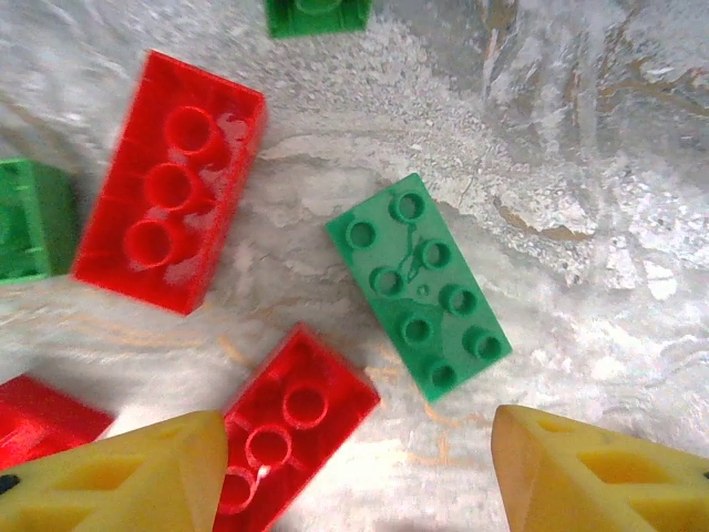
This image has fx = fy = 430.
### Given 6 centimeters, is the upturned red brick located at (290,411) nearer the camera than that? Return a boolean.
False

### Say how far the upturned red brick located at (290,411) is from the green brick located at (418,285). Answer in cm.
Around 5.2 centimeters, point to point.

### Is the green brick located at (418,285) at less than 9 centimeters from the camera? Return a boolean.
False

### Any idea how far the surface at (63,182) is from the surface at (43,489), in cm?
About 9.6 centimeters, straight-line.

### depth of the surface at (219,274)
Answer in cm.
Maybe 14.0 centimeters.

### distance camera the surface at (609,470)
Answer in cm.
Its depth is about 7.1 centimeters.

